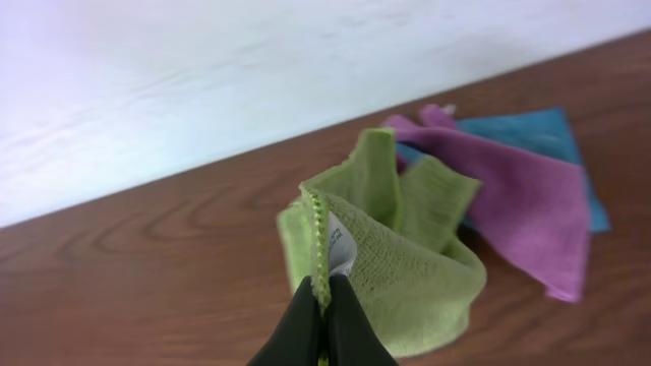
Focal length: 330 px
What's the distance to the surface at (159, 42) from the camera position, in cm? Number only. 44.0
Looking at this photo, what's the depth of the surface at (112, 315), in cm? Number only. 50.5
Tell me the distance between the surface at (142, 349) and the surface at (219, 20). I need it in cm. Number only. 45.8
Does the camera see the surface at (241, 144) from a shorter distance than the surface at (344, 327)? No
